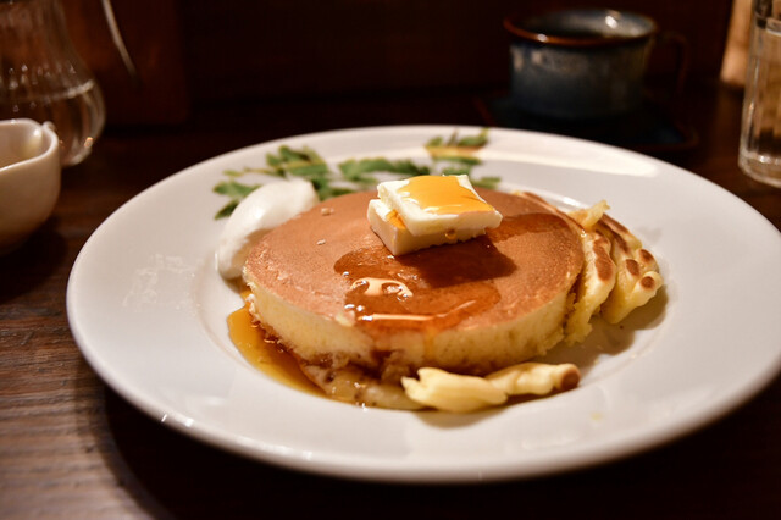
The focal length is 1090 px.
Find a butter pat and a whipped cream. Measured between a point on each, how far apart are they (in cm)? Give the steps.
Butter pat: pixel (428, 213), depth ≈ 43.2 cm
Whipped cream: pixel (260, 220), depth ≈ 49.0 cm
Gap in the image plane ≈ 7.3 cm
Depth gap = 49.0 - 43.2 = 5.8 cm
Distance = sqrt(gap in the image plane^2 + depth gap^2) = sqrt(7.3^2 + 5.8^2) = 9.3 cm
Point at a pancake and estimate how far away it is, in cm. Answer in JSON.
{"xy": [413, 296], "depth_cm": 41.6}
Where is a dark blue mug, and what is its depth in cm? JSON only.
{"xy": [581, 61], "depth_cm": 59.0}
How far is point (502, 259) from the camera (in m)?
0.438
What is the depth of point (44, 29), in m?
0.585
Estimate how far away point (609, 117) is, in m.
0.612
